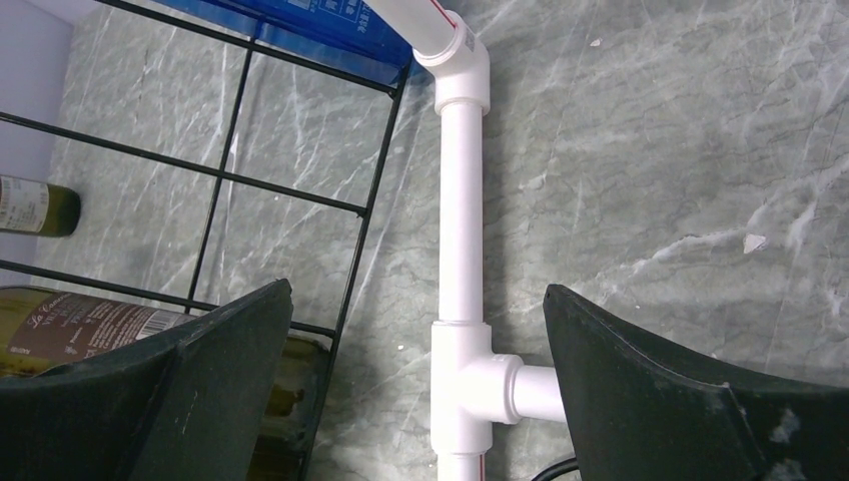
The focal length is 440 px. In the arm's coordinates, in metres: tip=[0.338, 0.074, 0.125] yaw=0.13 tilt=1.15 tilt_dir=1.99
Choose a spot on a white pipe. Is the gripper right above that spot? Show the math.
White pipe: at (464, 230)
Spot straight below the gripper: (533, 306)
Error right in the picture ≈ -0.029 m
Error up in the picture ≈ 0.042 m
Picture right, in the arm's axes = (cos(yaw), sin(yaw)) = (cos(0.13), sin(0.13)) = (0.992, 0.130)
Picture up, in the arm's axes = (-sin(yaw), cos(yaw)) = (-0.130, 0.992)
Move = error right * picture right + error up * picture up = -0.029 * (0.992, 0.130) + 0.042 * (-0.130, 0.992) = (-0.034, 0.038) m
Target = tip + move = (0.338, 0.074) + (-0.034, 0.038) = (0.304, 0.112) m
Distance to move = sqrt((-0.034)^2 + 0.038^2) = 0.051 m
Lined up (within 0.02 m)? 0.051 >= 0.02, so no
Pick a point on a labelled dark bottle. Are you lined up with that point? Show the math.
Labelled dark bottle: at (91, 325)
Spot straight below the gripper: (533, 306)
Error right in the picture ≈ -0.204 m
Error up in the picture ≈ -0.011 m
Picture right, in the arm's axes = (cos(yaw), sin(yaw)) = (cos(0.13), sin(0.13)) = (0.992, 0.130)
Picture up, in the arm's axes = (-sin(yaw), cos(yaw)) = (-0.130, 0.992)
Move = error right * picture right + error up * picture up = -0.204 * (0.992, 0.130) + (-0.011) * (-0.130, 0.992) = (-0.201, -0.037) m
Target = tip + move = (0.338, 0.074) + (-0.201, -0.037) = (0.137, 0.037) m
Distance to move = sqrt((-0.201)^2 + (-0.037)^2) = 0.204 m
Lined up (within 0.02 m)? 0.204 >= 0.02, so no
